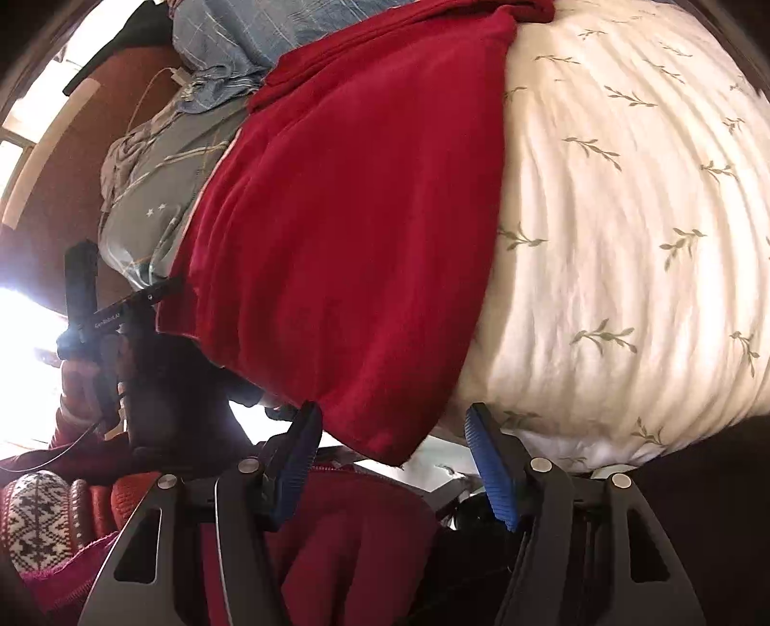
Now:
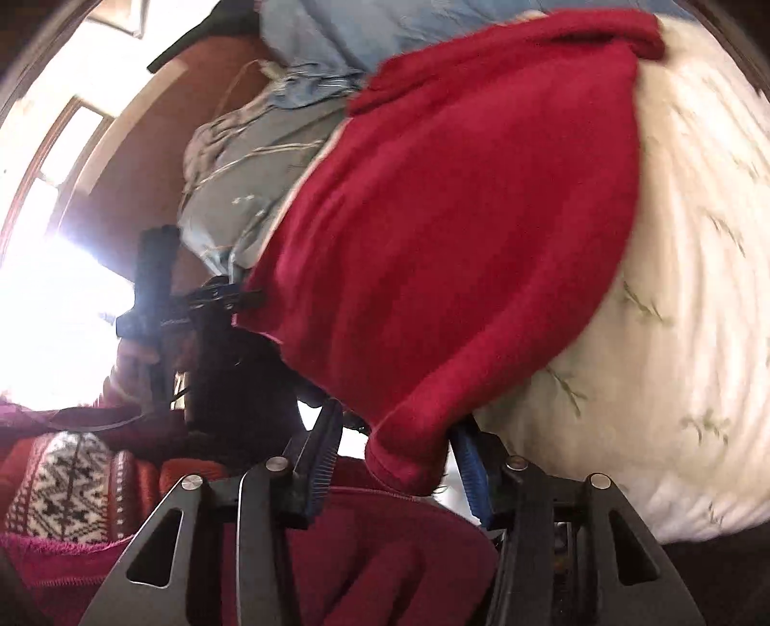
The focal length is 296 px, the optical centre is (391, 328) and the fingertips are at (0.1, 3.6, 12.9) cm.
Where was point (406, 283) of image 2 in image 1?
[303, 264]
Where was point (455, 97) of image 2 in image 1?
[342, 81]
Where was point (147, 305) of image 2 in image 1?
[80, 318]
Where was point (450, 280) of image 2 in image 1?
[341, 255]
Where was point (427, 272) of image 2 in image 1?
[320, 250]
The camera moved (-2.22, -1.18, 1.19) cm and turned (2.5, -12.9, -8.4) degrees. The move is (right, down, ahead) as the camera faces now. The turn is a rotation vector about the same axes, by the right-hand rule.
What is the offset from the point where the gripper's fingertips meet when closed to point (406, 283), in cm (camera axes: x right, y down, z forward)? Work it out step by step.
Same point in image 1: (303, 264)
Lens distortion: too large to triangulate
Estimated depth ≈ 13.9 cm
Right of the camera = (x − centre x) × depth ÷ focal length = (406 − 391) × 13.9 ÷ 296 = 0.7 cm
Down from the camera = (y − centre y) × depth ÷ focal length = (283 − 328) × 13.9 ÷ 296 = -2.1 cm
Offset = (right, down, depth) − fingertips = (0.7, -2.1, 13.9) − (0.1, 3.6, 12.9) = (0.6, -5.7, 1.0) cm
Between the fingers? no
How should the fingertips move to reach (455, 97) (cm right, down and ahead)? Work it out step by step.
Same point in image 1: (342, 81)
Lens distortion: too large to triangulate
Estimated depth ≈ 16.7 cm
Right of the camera ≈ 4.8 cm
Down from the camera ≈ -17.3 cm
Offset = (right, down, depth) − fingertips = (4.8, -17.3, 16.7) − (0.1, 3.6, 12.9) = (4.7, -20.9, 3.8) cm
Between the fingers? no
